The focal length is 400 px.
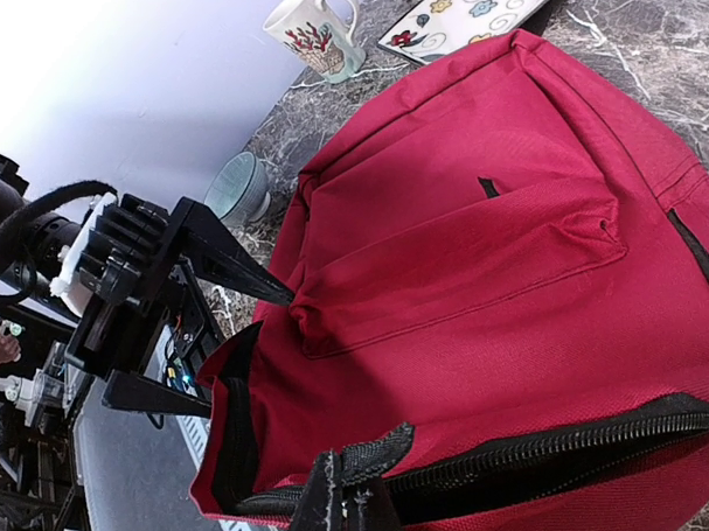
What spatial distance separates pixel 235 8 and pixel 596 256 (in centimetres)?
70.2

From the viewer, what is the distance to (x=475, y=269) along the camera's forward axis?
0.778 feet

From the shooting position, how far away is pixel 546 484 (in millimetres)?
104

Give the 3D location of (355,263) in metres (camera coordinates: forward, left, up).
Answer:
(0.257, -0.001, 0.002)

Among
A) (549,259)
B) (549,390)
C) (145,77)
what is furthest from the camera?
(145,77)

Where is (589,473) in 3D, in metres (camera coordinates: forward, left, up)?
(0.105, -0.078, -0.069)

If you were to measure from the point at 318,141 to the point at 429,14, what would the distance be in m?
0.24

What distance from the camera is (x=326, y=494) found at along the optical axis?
0.235 feet

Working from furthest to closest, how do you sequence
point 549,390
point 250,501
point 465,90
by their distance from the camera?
point 465,90
point 549,390
point 250,501

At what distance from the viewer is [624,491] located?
122 mm

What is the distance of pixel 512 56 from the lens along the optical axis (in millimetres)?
285

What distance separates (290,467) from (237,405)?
41 mm

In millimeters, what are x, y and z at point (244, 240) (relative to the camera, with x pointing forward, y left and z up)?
(532, 150, 33)

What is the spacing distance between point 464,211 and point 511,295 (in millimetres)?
56

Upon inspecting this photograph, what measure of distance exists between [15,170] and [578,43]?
0.50 metres

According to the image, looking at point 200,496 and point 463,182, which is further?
point 463,182

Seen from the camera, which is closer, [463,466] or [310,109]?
[463,466]

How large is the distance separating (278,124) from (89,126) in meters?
0.34

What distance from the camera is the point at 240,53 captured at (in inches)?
25.11

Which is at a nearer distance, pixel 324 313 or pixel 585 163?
pixel 585 163

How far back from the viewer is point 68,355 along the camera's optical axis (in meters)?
0.16

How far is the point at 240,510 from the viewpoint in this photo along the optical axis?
5.12 inches

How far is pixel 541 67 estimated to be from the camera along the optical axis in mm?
263
